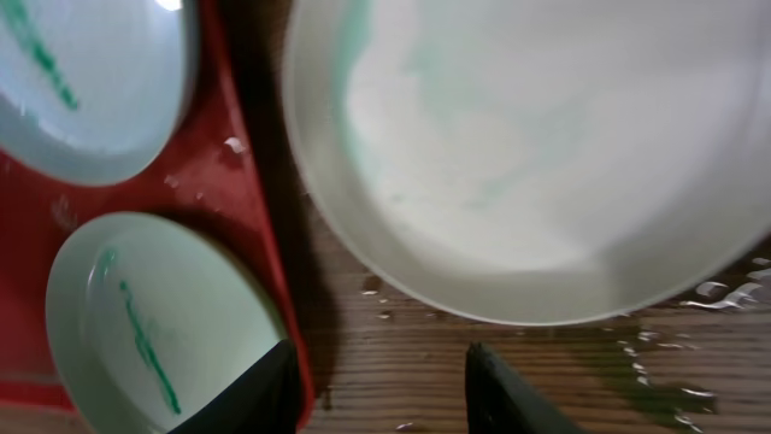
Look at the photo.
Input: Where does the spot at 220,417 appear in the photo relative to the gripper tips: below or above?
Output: Below
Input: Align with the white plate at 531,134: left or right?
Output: Right
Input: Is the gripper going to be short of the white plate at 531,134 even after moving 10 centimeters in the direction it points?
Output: No
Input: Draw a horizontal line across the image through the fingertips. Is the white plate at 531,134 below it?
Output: No
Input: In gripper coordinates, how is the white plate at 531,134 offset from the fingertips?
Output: Right 6.0 centimeters, up 3.5 centimeters and forward 8.6 centimeters
